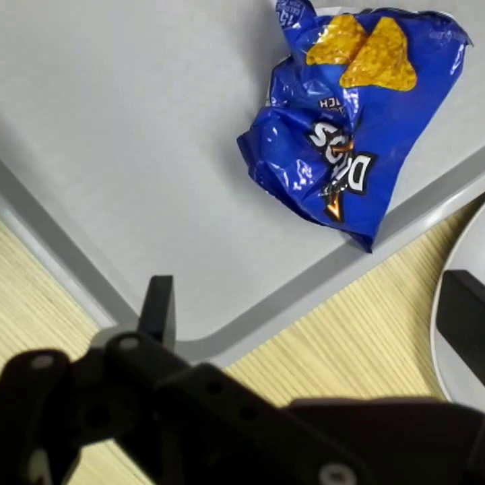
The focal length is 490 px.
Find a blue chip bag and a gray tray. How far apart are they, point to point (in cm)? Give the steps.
Blue chip bag: at (361, 83), depth ≈ 24.3 cm
Gray tray: at (83, 102), depth ≈ 30.0 cm
Gap across the image ≈ 15.3 cm
Depth gap = 30.0 - 24.3 = 5.7 cm
Straight-line distance = √(gap across the image² + depth gap²) = √(15.3² + 5.7²) = 16.3 cm
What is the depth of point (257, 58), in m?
0.300
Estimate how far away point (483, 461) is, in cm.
7.0
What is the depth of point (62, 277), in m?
0.315
